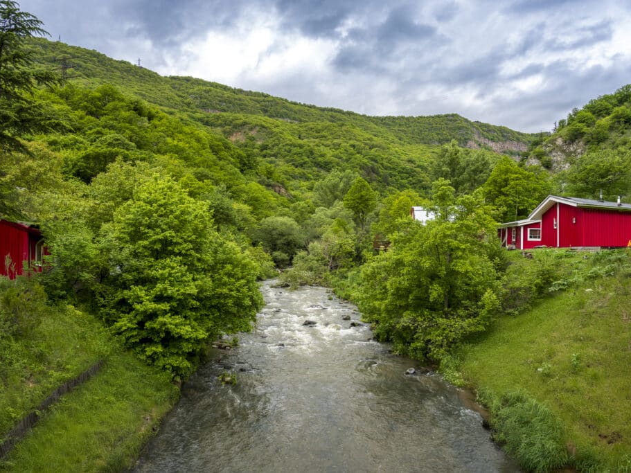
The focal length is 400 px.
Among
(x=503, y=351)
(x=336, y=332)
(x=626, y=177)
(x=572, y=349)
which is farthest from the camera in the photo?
(x=626, y=177)

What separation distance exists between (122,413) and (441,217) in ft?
60.2

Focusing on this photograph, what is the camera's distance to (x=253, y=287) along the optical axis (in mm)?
21343

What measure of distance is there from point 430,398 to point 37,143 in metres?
35.5

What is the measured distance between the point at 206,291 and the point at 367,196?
54354 mm

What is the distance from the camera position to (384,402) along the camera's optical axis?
18001mm

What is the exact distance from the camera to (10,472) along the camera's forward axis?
9.55 m

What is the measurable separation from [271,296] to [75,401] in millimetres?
30450

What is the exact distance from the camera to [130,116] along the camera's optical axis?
79.3 m

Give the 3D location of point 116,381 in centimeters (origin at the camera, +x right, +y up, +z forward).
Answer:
(-780, -571, 1554)

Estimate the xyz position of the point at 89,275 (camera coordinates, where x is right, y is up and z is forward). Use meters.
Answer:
(-10.37, -1.78, 18.17)

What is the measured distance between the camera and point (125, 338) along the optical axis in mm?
17749

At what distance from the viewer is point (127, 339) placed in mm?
17983

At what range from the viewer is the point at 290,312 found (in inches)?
1392

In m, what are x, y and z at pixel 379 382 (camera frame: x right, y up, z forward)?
(3.22, -7.41, 20.27)

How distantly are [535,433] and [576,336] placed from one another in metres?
6.37

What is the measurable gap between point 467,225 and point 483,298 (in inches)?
159

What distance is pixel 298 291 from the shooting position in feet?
157

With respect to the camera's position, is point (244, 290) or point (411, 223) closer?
point (244, 290)

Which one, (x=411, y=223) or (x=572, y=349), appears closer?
(x=572, y=349)

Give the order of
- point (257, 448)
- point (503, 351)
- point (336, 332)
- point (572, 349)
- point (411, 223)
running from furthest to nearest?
point (336, 332) > point (411, 223) > point (503, 351) > point (572, 349) > point (257, 448)

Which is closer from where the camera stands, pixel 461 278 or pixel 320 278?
pixel 461 278

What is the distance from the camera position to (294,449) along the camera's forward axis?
46.4ft
